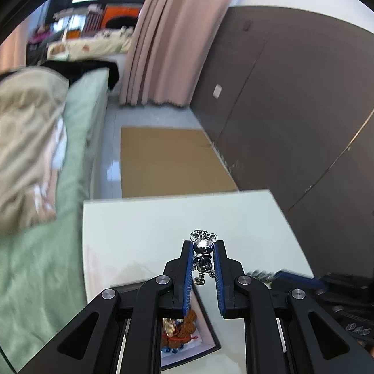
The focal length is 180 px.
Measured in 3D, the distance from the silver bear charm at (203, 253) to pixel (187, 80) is 160.3 cm.
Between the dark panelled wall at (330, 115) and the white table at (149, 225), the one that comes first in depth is the white table.
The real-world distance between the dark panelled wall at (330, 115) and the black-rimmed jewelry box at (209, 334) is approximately 78.6 cm.
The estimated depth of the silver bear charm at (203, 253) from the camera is 12.1 cm.
